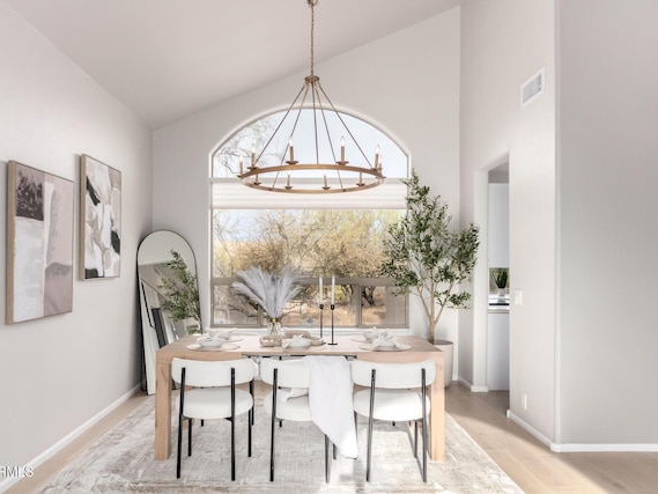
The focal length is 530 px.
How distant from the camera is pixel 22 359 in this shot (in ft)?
10.3

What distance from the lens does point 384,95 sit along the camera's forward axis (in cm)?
608

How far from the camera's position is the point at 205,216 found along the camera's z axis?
600 centimetres

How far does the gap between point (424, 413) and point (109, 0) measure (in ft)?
10.5

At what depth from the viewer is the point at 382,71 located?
6.09m

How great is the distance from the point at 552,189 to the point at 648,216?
683 millimetres

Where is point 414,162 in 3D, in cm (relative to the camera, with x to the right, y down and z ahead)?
(98, -96, 604)

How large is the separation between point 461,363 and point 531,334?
1890 mm

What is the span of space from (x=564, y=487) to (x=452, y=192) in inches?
141

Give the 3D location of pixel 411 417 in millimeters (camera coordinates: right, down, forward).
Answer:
(503, 1043, 3248)

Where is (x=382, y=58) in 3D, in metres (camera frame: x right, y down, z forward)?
(0.61, -2.17, 6.10)

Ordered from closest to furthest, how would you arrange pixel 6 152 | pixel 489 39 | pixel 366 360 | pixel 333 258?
pixel 6 152 < pixel 366 360 < pixel 489 39 < pixel 333 258

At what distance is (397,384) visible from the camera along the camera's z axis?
3.18 m

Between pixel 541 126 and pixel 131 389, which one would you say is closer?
pixel 541 126

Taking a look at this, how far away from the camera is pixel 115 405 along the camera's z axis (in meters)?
4.69

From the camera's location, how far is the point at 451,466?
11.1ft

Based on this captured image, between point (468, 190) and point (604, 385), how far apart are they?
102 inches

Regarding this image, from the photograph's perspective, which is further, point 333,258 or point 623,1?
point 333,258

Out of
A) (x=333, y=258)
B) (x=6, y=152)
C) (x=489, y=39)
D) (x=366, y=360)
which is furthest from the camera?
(x=333, y=258)

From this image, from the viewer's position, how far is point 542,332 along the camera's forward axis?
12.7ft

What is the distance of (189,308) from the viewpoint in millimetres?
5686

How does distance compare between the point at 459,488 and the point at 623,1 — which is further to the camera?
the point at 623,1

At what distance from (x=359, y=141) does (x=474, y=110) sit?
4.33 ft
